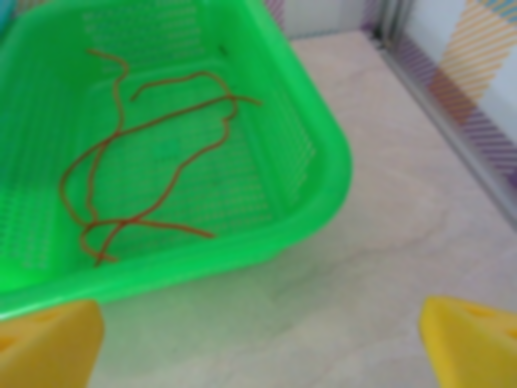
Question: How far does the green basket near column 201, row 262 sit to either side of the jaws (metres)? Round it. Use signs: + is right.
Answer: -0.03

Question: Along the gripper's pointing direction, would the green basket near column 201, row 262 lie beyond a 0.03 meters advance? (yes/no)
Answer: Yes.

